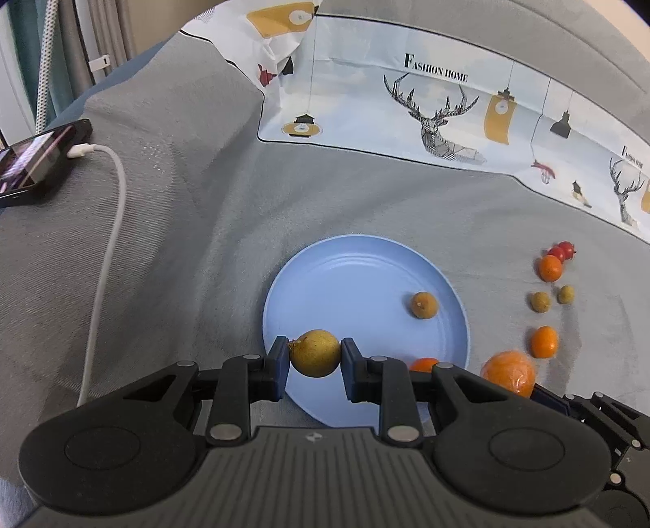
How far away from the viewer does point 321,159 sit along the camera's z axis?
40.6 centimetres

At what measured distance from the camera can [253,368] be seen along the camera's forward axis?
10.1 centimetres

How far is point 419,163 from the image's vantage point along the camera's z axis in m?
0.424

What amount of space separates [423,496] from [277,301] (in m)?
0.235

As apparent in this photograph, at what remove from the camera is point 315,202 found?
358mm

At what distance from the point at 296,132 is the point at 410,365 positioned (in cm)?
37.5

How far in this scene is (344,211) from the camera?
35.4cm

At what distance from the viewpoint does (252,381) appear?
3.80 inches

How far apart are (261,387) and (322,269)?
20.7 cm

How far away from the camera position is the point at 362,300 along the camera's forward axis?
0.954 ft

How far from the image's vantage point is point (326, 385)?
0.245 m

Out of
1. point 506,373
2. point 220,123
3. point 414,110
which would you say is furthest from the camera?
point 414,110

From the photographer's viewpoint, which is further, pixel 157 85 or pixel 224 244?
pixel 224 244

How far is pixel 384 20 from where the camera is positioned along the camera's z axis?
373 mm

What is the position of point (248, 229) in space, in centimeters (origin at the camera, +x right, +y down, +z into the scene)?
(-7.6, -4.5, 32.8)

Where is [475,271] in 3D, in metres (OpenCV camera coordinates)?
(0.192, 0.001, 0.332)

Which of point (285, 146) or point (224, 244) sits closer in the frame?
point (224, 244)

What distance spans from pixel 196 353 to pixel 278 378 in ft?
0.592

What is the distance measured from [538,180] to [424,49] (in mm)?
319

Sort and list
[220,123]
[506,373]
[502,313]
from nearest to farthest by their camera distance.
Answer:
[506,373] < [220,123] < [502,313]

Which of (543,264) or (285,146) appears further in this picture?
(285,146)

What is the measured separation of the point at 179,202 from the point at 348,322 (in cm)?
18.4

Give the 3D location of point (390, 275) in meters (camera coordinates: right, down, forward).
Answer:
(0.074, 0.005, 0.303)
